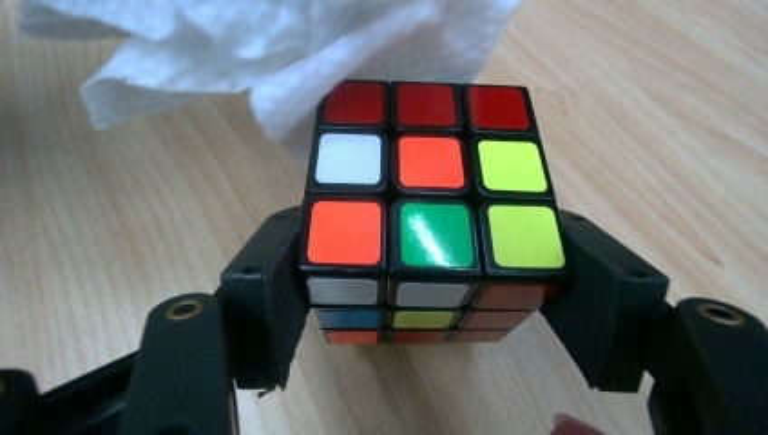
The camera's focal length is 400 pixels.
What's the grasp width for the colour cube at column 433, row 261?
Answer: Side to side, the width of the colour cube at column 433, row 261 is about 49 millimeters.
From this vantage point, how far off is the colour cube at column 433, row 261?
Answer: The colour cube at column 433, row 261 is at a depth of 70 millimeters.
